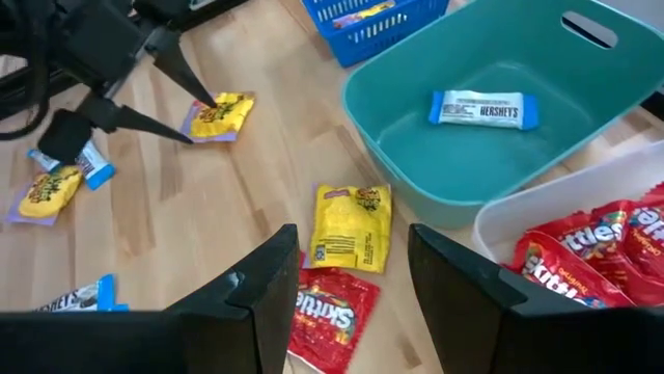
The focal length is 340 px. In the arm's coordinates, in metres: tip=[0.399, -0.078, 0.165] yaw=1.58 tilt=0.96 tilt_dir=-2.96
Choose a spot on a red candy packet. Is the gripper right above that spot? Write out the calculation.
Red candy packet: at (337, 297)
Going straight down, the gripper lands at: (401, 333)
Error right in the picture ≈ -0.044 m
Error up in the picture ≈ 0.026 m
Picture right, in the arm's axes = (cos(yaw), sin(yaw)) = (cos(1.58), sin(1.58)) = (-0.009, 1.000)
Picture up, in the arm's axes = (-sin(yaw), cos(yaw)) = (-1.000, -0.009)
Move = error right × picture right + error up × picture up = -0.044 × (-0.009, 1.000) + 0.026 × (-1.000, -0.009) = (-0.026, -0.044) m
Target = tip + move = (0.399, -0.078) + (-0.026, -0.044) = (0.373, -0.122) m
Length of the move = √((-0.026)² + (-0.044)²) = 0.051 m
Lined up (within 0.02 m)? 0.051 ≥ 0.02, so no
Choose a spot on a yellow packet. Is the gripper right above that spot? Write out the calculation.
Yellow packet: at (354, 209)
Going straight down, the gripper lands at: (401, 333)
Error right in the picture ≈ -0.026 m
Error up in the picture ≈ 0.092 m
Picture right, in the arm's axes = (cos(yaw), sin(yaw)) = (cos(1.58), sin(1.58)) = (-0.009, 1.000)
Picture up, in the arm's axes = (-sin(yaw), cos(yaw)) = (-1.000, -0.009)
Move = error right × picture right + error up × picture up = -0.026 × (-0.009, 1.000) + 0.092 × (-1.000, -0.009) = (-0.092, -0.027) m
Target = tip + move = (0.399, -0.078) + (-0.092, -0.027) = (0.307, -0.105) m
Length of the move = √((-0.092)² + (-0.027)²) = 0.096 m
Lined up (within 0.02 m)? 0.096 ≥ 0.02, so no
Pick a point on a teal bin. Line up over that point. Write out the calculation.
Teal bin: at (501, 47)
Going straight down, the gripper lands at: (401, 333)
Error right in the picture ≈ 0.125 m
Error up in the picture ≈ 0.241 m
Picture right, in the arm's axes = (cos(yaw), sin(yaw)) = (cos(1.58), sin(1.58)) = (-0.009, 1.000)
Picture up, in the arm's axes = (-sin(yaw), cos(yaw)) = (-1.000, -0.009)
Move = error right × picture right + error up × picture up = 0.125 × (-0.009, 1.000) + 0.241 × (-1.000, -0.009) = (-0.242, 0.123) m
Target = tip + move = (0.399, -0.078) + (-0.242, 0.123) = (0.157, 0.045) m
Length of the move = √((-0.242)² + 0.123²) = 0.271 m
Lined up before moving (within 0.02 m)? 0.271 ≥ 0.02, so no
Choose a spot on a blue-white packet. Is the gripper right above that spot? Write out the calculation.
Blue-white packet: at (505, 109)
Going straight down, the gripper lands at: (401, 333)
Error right in the picture ≈ 0.113 m
Error up in the picture ≈ 0.172 m
Picture right, in the arm's axes = (cos(yaw), sin(yaw)) = (cos(1.58), sin(1.58)) = (-0.009, 1.000)
Picture up, in the arm's axes = (-sin(yaw), cos(yaw)) = (-1.000, -0.009)
Move = error right × picture right + error up × picture up = 0.113 × (-0.009, 1.000) + 0.172 × (-1.000, -0.009) = (-0.173, 0.111) m
Target = tip + move = (0.399, -0.078) + (-0.173, 0.111) = (0.226, 0.033) m
Length of the move = √((-0.173)² + 0.111²) = 0.206 m
Lined up (within 0.02 m)? 0.206 ≥ 0.02, so no
